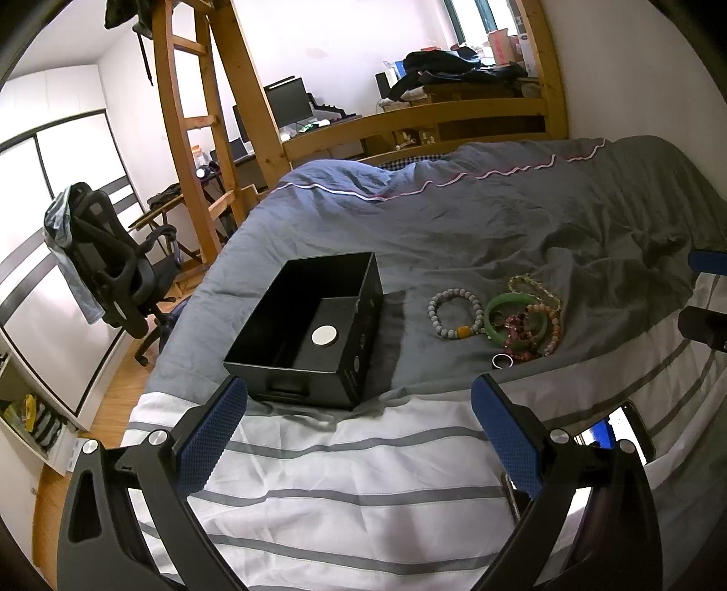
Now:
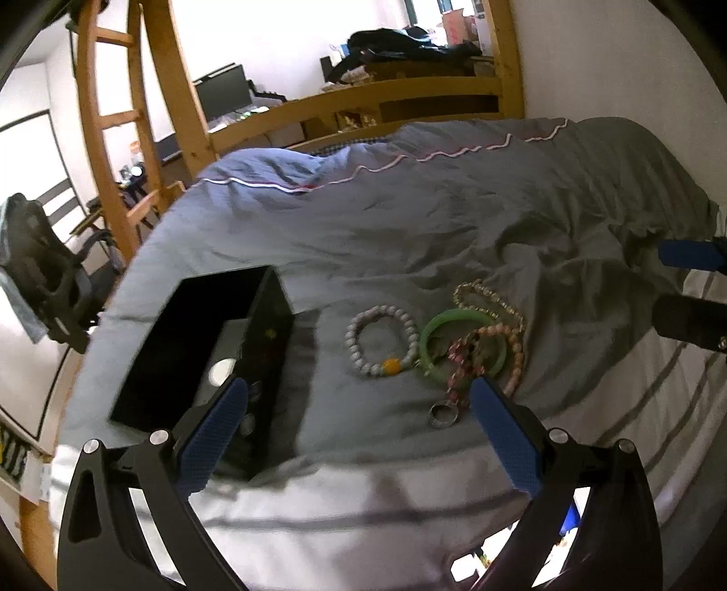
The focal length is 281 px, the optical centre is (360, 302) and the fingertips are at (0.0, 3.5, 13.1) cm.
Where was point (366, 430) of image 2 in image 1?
[447, 372]
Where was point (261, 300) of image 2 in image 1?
[367, 276]
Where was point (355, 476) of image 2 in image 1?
[439, 403]
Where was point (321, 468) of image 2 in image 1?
[412, 399]
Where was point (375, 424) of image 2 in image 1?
[453, 369]
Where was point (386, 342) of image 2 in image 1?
[459, 315]
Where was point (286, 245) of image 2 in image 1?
[372, 242]
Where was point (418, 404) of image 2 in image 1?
[484, 355]
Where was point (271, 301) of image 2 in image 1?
[372, 279]
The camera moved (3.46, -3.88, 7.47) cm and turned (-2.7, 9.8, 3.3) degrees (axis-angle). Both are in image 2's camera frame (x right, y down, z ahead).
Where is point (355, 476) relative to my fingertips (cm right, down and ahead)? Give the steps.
Match in image 1: (439, 403)
Lens distortion: too large to triangulate
Depth: about 15.1 cm
Right of the camera: about -0.4 cm
Down from the camera: about 10.9 cm
Offset = (right, down, depth) - fingertips = (-0.4, 10.9, 15.1) - (0.0, 3.5, 13.1) = (-0.4, 7.4, 2.0) cm
Between the fingers? no
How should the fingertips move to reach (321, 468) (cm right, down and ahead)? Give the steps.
Match in image 1: (412, 399)
Lens distortion: too large to triangulate
Depth: about 15.8 cm
Right of the camera: about -2.5 cm
Down from the camera: about 10.8 cm
Offset = (right, down, depth) - fingertips = (-2.5, 10.8, 15.8) - (0.0, 3.5, 13.1) = (-2.5, 7.3, 2.7) cm
Between the fingers? no
